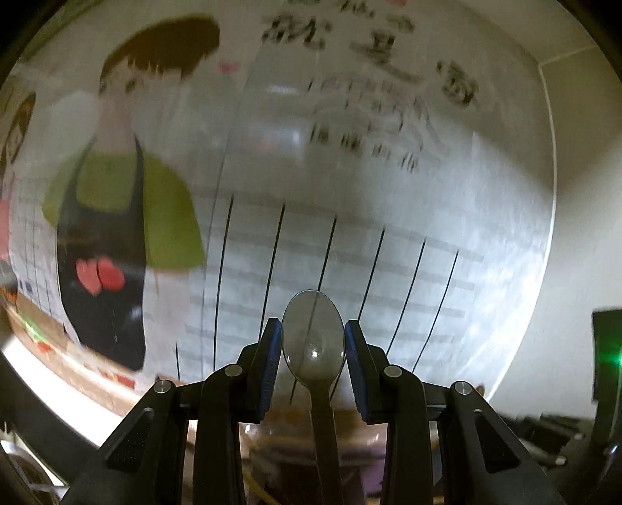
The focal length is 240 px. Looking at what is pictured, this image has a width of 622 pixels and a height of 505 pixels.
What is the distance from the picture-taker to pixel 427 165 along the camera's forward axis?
17.8cm

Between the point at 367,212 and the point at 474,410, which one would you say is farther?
the point at 367,212

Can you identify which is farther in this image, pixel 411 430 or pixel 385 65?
pixel 385 65

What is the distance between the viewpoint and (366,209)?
183 mm

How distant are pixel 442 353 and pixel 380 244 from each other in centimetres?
14.8

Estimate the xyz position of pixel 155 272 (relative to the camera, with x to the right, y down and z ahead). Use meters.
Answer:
(-0.139, 0.009, 0.180)

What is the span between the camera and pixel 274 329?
0.356ft

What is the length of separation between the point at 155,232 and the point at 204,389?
161 millimetres

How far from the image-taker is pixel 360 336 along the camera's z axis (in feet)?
0.34

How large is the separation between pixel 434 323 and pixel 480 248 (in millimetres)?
90

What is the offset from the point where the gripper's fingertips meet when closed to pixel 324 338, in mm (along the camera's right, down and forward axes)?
(6, 3, -17)

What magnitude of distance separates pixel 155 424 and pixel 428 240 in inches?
8.61

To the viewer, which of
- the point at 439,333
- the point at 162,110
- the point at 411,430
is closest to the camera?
the point at 411,430

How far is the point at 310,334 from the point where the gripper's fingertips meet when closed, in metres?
0.02

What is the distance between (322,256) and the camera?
188 mm

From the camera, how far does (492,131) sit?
17.3 centimetres

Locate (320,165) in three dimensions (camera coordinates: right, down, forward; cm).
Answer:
(0.6, -7.4, 17.3)

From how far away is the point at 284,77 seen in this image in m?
0.15

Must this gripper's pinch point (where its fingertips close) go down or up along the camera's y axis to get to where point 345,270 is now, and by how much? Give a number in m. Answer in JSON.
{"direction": "up", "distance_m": 0.029}

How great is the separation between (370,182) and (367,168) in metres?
0.01

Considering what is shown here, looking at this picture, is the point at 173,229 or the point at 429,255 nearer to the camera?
the point at 173,229

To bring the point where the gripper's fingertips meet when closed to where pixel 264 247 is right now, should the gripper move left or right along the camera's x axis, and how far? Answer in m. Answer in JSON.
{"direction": "left", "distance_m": 0.037}

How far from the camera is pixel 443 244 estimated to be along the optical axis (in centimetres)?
19.4

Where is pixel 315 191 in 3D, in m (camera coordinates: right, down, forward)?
(0.002, -0.054, 0.177)

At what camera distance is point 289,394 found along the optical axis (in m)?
0.21

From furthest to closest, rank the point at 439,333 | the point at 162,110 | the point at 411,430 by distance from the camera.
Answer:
the point at 439,333 → the point at 162,110 → the point at 411,430

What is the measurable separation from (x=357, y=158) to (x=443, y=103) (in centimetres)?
11.4
